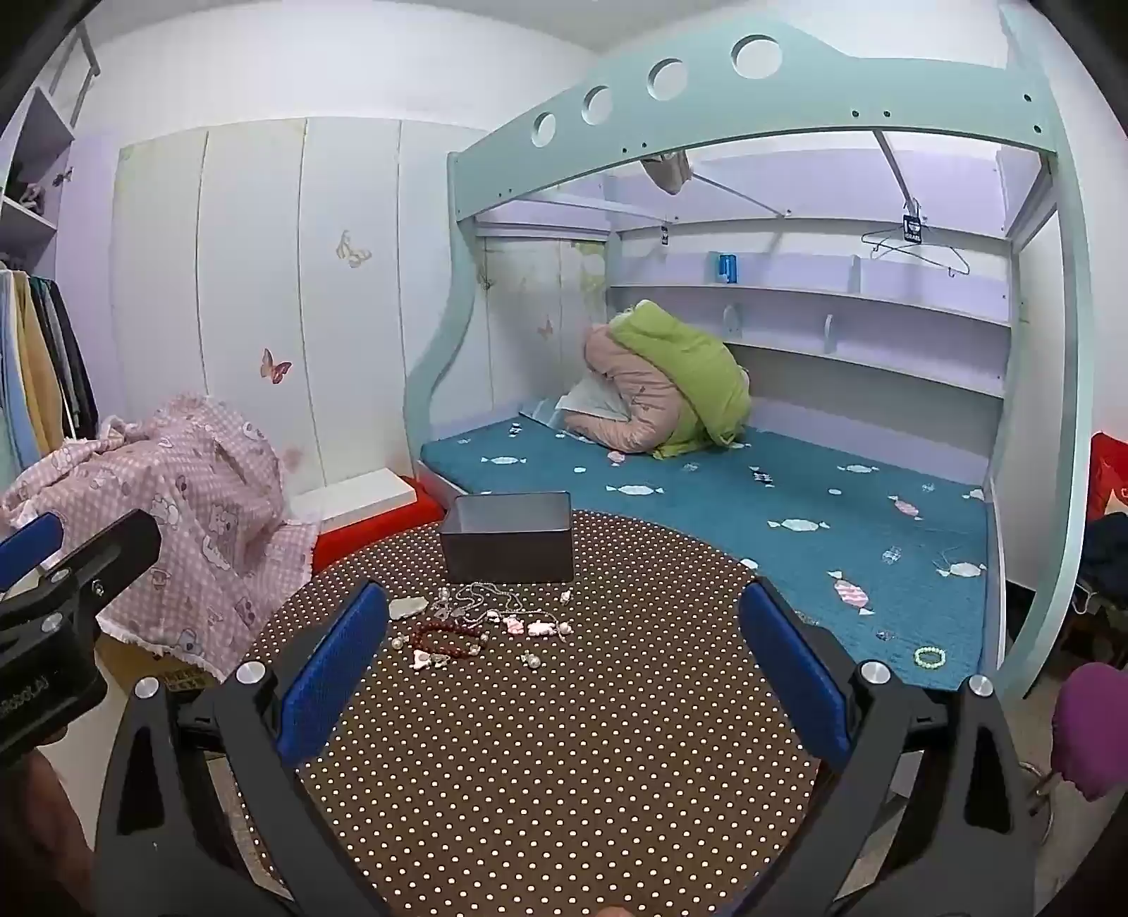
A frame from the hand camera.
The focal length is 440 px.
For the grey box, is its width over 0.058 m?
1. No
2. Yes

2

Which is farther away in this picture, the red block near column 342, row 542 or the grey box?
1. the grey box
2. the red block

2

